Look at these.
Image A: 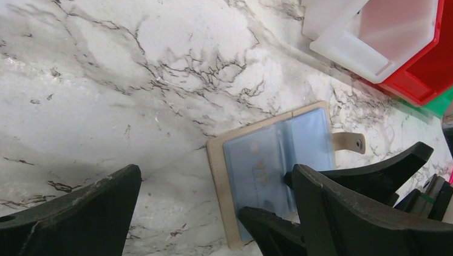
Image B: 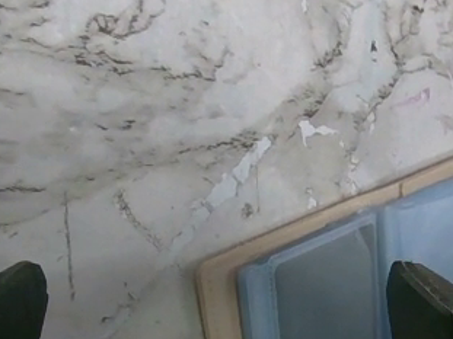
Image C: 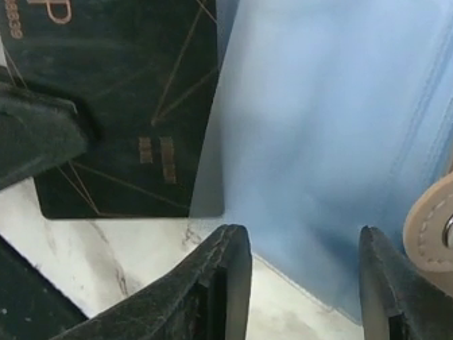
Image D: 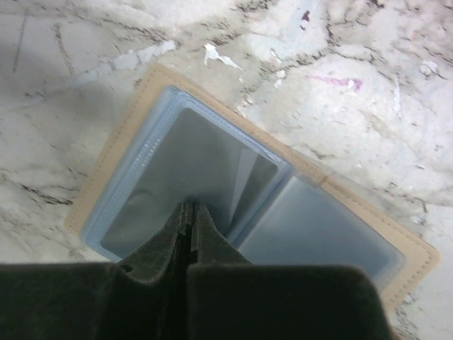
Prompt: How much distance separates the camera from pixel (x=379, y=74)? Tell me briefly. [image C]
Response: Measured from the camera, pixel (x=379, y=74) is 0.138m away.

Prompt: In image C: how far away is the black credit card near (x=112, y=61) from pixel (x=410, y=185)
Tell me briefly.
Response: The straight-line distance between pixel (x=410, y=185) and the black credit card near (x=112, y=61) is 0.082m.

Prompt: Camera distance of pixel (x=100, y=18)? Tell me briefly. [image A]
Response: The distance between the lens and pixel (x=100, y=18) is 0.172m.

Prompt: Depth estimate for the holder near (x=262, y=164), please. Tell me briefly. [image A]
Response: The distance from the camera to the holder near (x=262, y=164) is 0.248m.

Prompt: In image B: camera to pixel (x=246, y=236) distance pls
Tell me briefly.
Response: The camera is separated from pixel (x=246, y=236) by 0.220m.

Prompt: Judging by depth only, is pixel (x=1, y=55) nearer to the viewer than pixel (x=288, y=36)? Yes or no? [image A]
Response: yes

